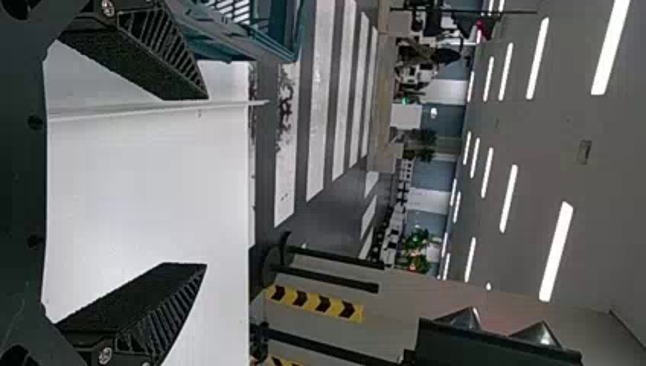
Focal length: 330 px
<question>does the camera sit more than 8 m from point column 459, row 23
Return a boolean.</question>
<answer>False</answer>
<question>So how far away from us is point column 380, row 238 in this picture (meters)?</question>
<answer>9.74 m.</answer>
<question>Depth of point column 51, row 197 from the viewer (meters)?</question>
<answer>It's 0.31 m away.</answer>
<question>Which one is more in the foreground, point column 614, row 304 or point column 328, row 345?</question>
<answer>Point column 328, row 345.</answer>
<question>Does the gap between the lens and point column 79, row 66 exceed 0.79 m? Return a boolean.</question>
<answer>False</answer>
